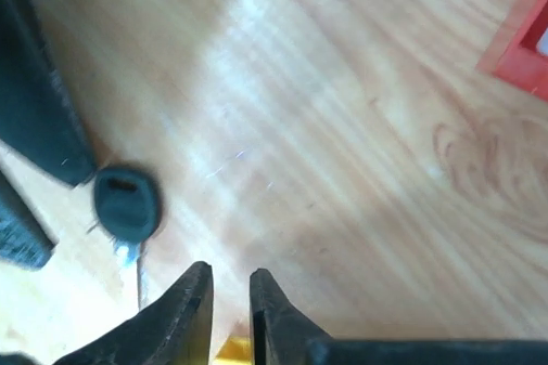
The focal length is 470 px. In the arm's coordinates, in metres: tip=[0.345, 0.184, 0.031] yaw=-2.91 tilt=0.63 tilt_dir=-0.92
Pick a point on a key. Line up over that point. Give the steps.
Key: pixel (126, 193)
Where the gripper would land: (246, 254)
Error right in the image ≈ -0.043 m
Error up in the image ≈ 0.021 m
Image right, in the arm's axes = (cos(yaw), sin(yaw)) = (cos(-2.91), sin(-2.91)) = (-0.973, -0.230)
Image up, in the arm's axes = (-sin(yaw), cos(yaw)) = (0.230, -0.973)
Move = error right × image right + error up × image up = -0.043 × (-0.973, -0.230) + 0.021 × (0.230, -0.973) = (0.047, -0.011) m
Goal = tip + move = (0.345, 0.184) + (0.047, -0.011) = (0.392, 0.173) m
Distance to move = √(0.047² + (-0.011)²) = 0.048 m
Lined up before the move (within 0.02 m)? 0.048 ≥ 0.02, so no
